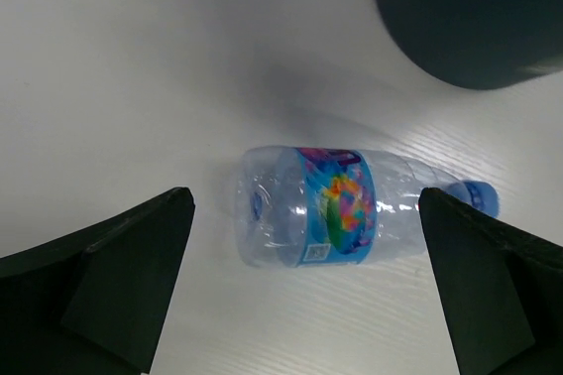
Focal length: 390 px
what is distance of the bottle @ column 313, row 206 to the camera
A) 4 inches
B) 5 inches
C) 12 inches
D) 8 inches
D
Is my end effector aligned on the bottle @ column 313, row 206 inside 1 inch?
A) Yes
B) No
B
